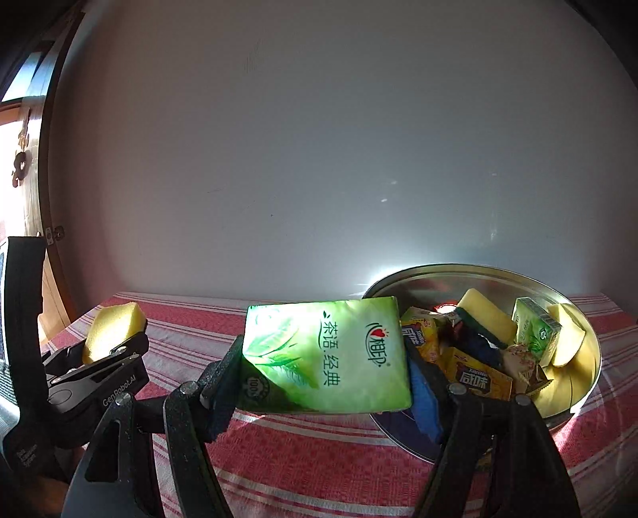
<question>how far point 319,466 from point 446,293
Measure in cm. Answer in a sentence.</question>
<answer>From point 319,466 to point 446,293 it is 27.4 centimeters.</answer>
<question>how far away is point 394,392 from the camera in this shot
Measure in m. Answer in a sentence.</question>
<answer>Seen from the camera, point 394,392 lies at a depth of 0.084 meters.</answer>
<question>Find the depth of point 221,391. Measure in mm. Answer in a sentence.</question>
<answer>Relative to the camera, point 221,391 sits at a depth of 75 millimeters.</answer>
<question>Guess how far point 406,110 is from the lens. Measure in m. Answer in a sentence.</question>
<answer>Point 406,110 is at a depth of 0.266 meters.</answer>
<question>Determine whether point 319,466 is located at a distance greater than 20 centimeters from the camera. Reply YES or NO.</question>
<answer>NO</answer>
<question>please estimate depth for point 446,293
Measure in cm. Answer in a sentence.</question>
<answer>From where the picture was taken, point 446,293 is about 31.4 centimeters away.</answer>
